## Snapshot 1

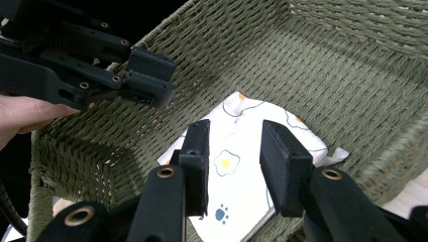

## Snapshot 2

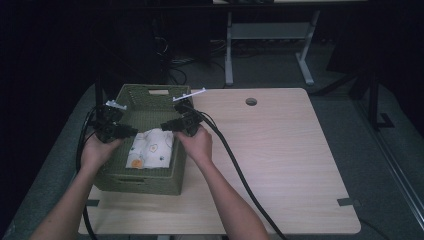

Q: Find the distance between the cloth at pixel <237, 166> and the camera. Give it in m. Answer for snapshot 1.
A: 0.217 metres
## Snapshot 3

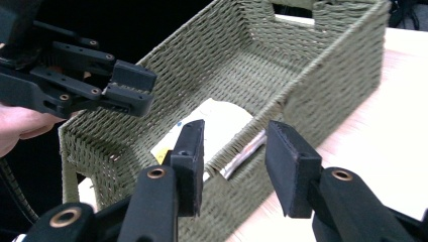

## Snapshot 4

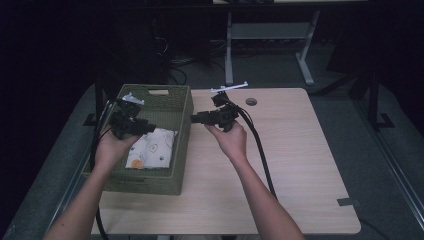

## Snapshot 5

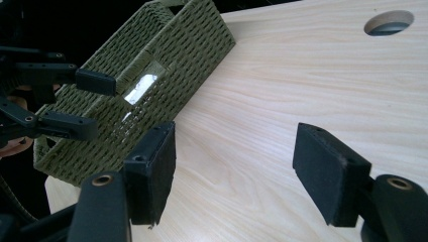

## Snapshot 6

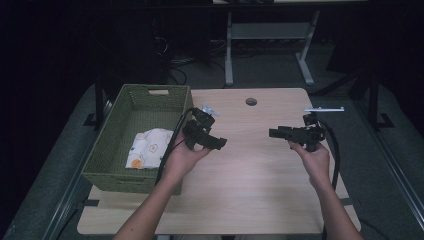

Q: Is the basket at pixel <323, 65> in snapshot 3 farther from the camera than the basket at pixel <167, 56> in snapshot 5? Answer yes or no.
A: no
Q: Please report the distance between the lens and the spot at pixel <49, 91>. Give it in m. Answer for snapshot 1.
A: 0.134 metres
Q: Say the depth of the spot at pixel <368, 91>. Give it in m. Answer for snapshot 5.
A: 0.238 metres
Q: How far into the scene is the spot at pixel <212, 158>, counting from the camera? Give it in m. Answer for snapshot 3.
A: 0.186 metres
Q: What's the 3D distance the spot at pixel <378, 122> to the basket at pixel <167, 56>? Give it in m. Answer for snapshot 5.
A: 0.304 metres
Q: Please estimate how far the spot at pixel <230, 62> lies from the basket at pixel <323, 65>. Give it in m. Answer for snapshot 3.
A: 0.271 metres
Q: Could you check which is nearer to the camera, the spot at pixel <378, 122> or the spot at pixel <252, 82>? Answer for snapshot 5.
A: the spot at pixel <378, 122>
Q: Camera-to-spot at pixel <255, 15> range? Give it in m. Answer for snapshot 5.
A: 0.472 metres
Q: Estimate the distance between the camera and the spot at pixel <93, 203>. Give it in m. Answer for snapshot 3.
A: 0.391 metres
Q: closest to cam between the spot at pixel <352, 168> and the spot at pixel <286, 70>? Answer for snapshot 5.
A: the spot at pixel <352, 168>
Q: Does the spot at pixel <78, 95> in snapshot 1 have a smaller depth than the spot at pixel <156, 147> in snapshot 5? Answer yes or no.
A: no
